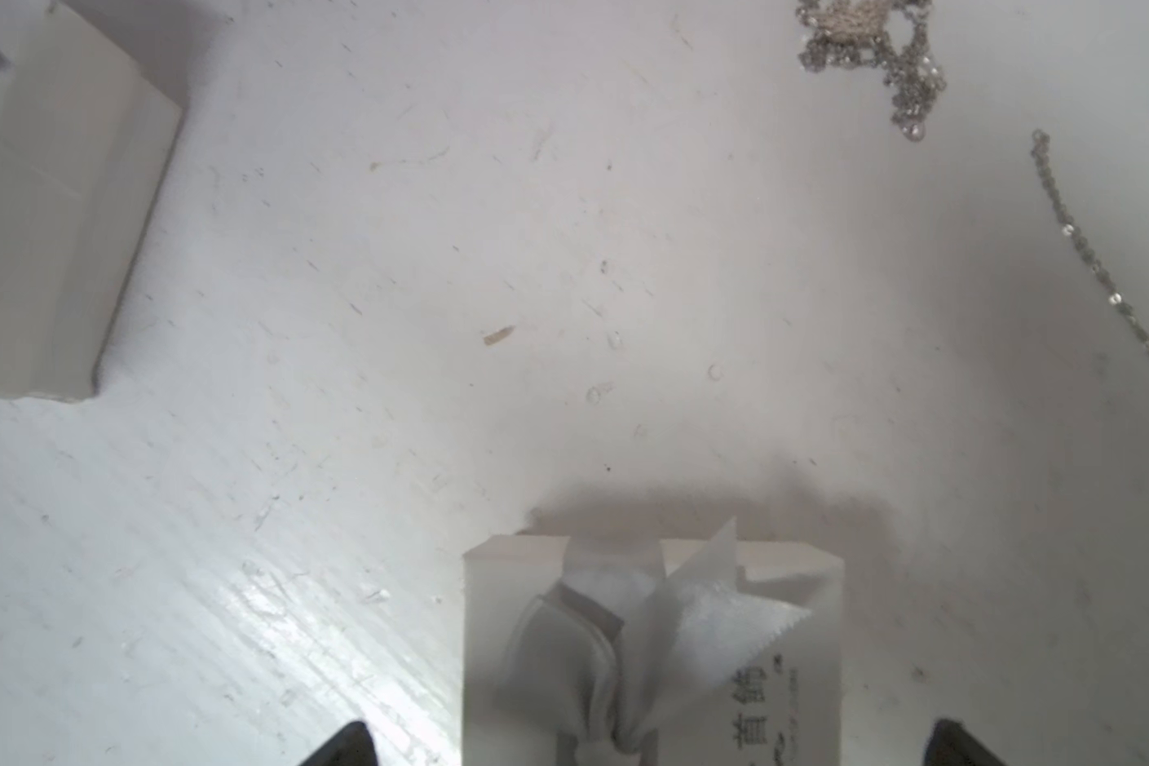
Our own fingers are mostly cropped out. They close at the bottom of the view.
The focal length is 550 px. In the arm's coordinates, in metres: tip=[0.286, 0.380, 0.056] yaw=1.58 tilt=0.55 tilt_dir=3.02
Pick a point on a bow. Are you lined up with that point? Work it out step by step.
Bow: pixel (560, 668)
Spot straight below the gripper: (652, 735)
Error right in the image ≈ -0.018 m
Error up in the image ≈ 0.010 m
Image right, in the arm's axes = (cos(yaw), sin(yaw)) = (cos(1.58), sin(1.58)) = (-0.009, 1.000)
Image up, in the arm's axes = (-sin(yaw), cos(yaw)) = (-1.000, -0.009)
Move = error right × image right + error up × image up = -0.018 × (-0.009, 1.000) + 0.010 × (-1.000, -0.009) = (-0.010, -0.018) m
Target = tip + move = (0.286, 0.380) + (-0.010, -0.018) = (0.276, 0.362) m
Distance to move = √((-0.010)² + (-0.018)²) = 0.021 m
Lined up (within 0.02 m)? 0.021 ≥ 0.02, so no
